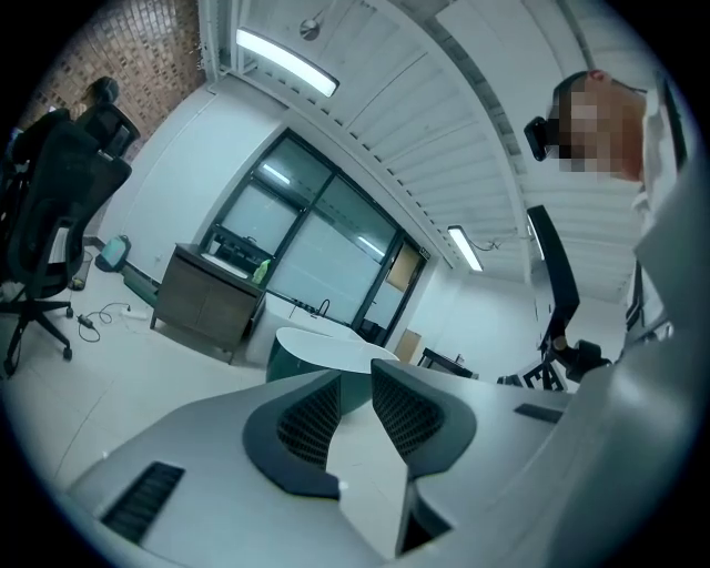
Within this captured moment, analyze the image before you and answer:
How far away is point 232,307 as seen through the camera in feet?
3.73

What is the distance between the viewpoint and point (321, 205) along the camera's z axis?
2287 millimetres

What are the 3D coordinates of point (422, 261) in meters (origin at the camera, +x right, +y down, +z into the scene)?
(1.444, -0.454, 3.515)

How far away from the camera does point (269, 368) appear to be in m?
1.17

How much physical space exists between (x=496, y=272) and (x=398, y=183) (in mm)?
2583

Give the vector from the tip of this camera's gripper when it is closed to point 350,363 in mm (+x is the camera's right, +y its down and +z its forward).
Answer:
(-79, 863, 1655)

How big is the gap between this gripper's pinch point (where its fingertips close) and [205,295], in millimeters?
1469

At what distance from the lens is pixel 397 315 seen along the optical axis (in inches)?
134.11

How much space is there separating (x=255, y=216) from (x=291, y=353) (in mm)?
1771

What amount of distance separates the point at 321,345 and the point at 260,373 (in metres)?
0.65

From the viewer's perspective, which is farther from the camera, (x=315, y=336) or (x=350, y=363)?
(x=350, y=363)

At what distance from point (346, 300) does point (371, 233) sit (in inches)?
47.70

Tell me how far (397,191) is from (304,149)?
1527 mm

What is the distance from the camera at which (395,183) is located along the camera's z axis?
2.31 m

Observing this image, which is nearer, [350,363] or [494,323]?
[350,363]

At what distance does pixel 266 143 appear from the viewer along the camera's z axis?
155.9 centimetres

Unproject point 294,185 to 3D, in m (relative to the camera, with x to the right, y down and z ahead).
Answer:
(-0.855, -1.333, 2.055)

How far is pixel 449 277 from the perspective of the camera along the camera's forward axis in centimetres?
355.7

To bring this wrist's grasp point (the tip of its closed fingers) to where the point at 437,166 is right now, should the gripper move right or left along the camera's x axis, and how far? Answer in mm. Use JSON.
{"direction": "right", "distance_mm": 996}

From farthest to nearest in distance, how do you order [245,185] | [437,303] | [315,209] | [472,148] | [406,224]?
[437,303]
[406,224]
[315,209]
[245,185]
[472,148]

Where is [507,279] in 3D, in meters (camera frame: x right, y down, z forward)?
(2.973, -0.056, 2.633)

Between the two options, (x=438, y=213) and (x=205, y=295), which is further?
(x=438, y=213)

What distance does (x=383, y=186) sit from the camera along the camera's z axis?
225.6cm

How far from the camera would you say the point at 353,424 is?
125.7 cm

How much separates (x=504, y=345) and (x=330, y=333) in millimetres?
2949

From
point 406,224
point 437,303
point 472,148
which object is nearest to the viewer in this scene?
point 472,148

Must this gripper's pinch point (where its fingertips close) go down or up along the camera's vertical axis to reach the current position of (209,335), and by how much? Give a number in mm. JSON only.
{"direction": "down", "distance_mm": 382}
